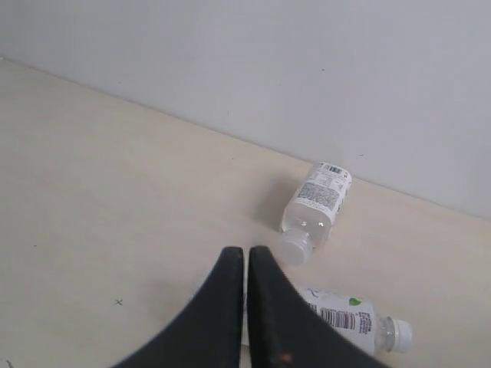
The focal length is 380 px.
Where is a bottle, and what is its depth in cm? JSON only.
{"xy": [314, 206], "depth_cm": 46.7}
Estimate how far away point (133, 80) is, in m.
0.752
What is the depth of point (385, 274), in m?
0.472
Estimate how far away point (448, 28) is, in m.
0.476
